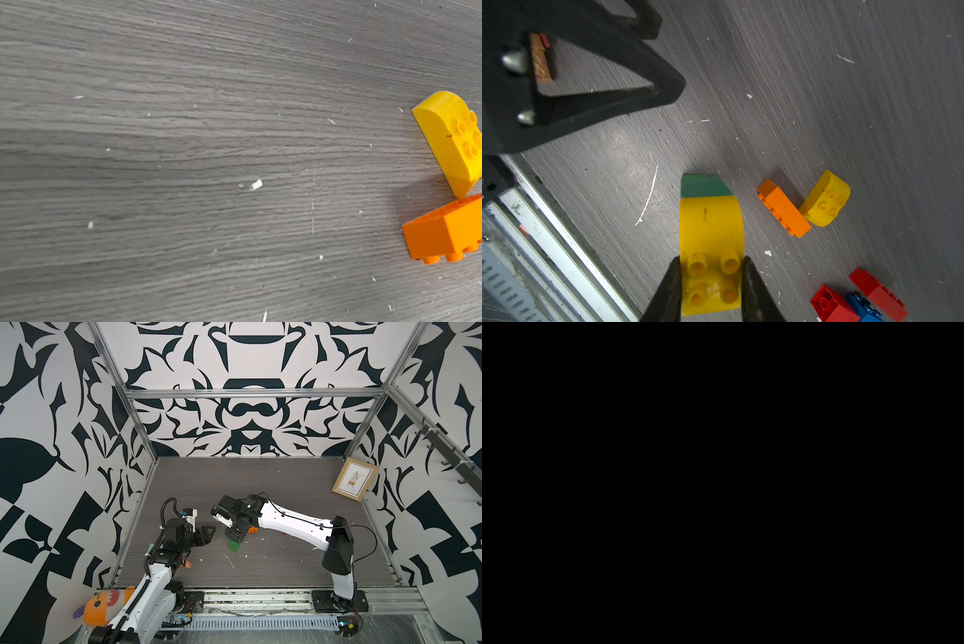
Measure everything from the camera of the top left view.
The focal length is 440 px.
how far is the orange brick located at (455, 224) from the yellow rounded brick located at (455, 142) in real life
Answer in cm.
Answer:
6.1 cm
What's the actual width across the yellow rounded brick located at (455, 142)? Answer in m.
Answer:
0.034 m
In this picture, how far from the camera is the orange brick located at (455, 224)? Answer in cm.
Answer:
23.2 cm
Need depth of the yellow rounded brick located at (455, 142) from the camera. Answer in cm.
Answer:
27.4 cm
